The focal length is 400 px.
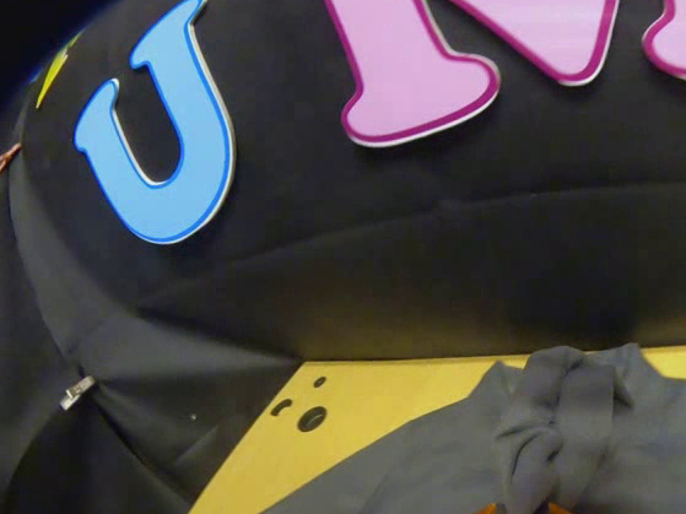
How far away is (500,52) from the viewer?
196 millimetres

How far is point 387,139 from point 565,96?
0.397 feet

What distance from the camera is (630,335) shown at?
32.1 cm

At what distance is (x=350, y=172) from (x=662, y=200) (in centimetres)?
23.4

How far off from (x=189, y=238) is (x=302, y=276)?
16.3 cm

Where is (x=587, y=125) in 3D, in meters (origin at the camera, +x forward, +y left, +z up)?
(0.202, -0.138, 0.102)

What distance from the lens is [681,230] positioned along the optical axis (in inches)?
8.35

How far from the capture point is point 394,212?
32.5 cm

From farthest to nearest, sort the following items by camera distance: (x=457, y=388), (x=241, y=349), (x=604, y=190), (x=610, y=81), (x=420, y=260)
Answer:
(x=241, y=349)
(x=457, y=388)
(x=420, y=260)
(x=604, y=190)
(x=610, y=81)

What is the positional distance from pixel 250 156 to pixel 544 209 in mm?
249

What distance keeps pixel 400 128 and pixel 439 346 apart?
328mm

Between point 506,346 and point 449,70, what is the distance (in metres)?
0.35

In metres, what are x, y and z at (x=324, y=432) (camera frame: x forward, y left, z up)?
(0.499, 0.041, -0.263)

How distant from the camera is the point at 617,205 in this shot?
22.8 centimetres

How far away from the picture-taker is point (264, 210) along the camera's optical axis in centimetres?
38.3

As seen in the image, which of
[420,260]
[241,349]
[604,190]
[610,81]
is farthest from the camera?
[241,349]

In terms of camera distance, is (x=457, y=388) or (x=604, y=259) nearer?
(x=604, y=259)

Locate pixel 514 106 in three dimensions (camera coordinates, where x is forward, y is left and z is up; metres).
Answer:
(0.216, -0.094, 0.112)

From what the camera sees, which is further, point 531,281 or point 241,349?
point 241,349

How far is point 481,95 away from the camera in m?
0.22

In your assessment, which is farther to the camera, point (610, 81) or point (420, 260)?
point (420, 260)

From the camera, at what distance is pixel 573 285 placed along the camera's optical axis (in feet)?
1.00

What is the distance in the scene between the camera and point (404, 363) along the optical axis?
55.8cm
